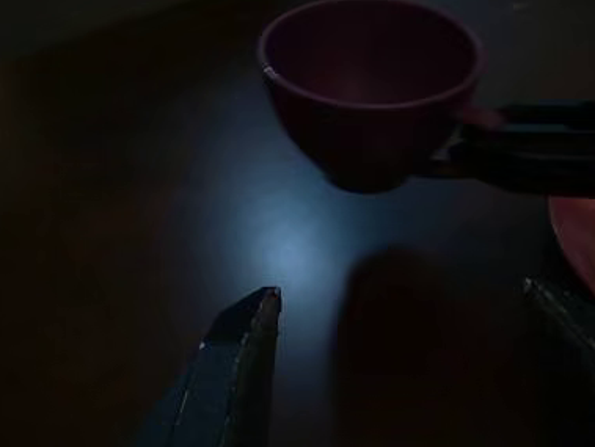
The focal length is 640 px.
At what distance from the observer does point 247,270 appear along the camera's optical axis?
0.32 metres

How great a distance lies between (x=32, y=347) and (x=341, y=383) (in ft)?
0.48

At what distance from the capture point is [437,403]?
250 millimetres

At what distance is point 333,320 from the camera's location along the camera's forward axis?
11.45 inches

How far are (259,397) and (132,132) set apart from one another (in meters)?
0.38

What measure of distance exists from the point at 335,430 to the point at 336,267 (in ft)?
0.29

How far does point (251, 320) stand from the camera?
0.312ft

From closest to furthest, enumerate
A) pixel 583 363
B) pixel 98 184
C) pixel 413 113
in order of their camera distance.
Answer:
pixel 583 363 → pixel 413 113 → pixel 98 184

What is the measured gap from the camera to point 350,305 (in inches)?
11.65

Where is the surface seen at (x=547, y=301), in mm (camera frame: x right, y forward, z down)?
(38, 94, 12)

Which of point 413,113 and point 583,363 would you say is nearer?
point 583,363

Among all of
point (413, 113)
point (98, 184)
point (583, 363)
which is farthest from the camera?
point (98, 184)

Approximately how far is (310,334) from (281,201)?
0.319 feet

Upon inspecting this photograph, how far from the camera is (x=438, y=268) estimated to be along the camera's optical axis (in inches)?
11.99

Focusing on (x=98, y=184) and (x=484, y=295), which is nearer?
(x=484, y=295)

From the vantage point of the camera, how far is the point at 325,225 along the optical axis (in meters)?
0.34

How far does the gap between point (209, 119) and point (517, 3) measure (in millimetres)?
292

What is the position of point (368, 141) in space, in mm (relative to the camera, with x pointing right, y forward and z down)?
(28, 251, -32)

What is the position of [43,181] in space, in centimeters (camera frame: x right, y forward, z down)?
(-16.0, 42.1, -2.7)

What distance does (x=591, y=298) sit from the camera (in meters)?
0.27

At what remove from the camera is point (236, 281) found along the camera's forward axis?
315 millimetres

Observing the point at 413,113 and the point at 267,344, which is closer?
the point at 267,344

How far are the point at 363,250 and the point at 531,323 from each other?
0.22m
